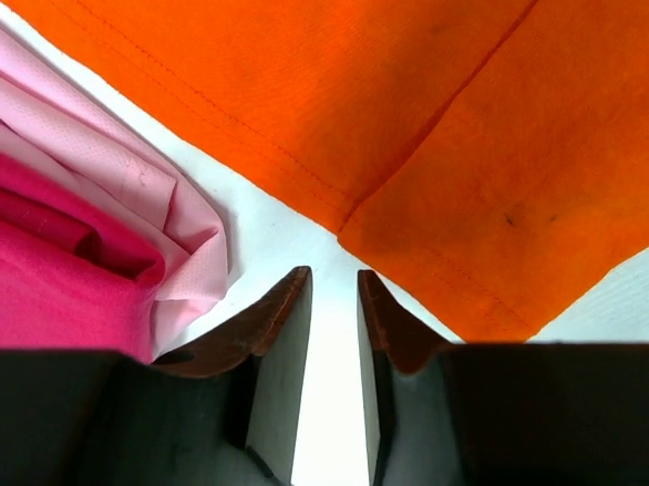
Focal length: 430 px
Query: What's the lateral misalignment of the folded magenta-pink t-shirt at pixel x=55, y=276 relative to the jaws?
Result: Left by 3.6 inches
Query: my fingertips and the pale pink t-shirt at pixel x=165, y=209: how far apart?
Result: 3.1 inches
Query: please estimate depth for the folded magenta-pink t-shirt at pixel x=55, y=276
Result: 5.6 inches
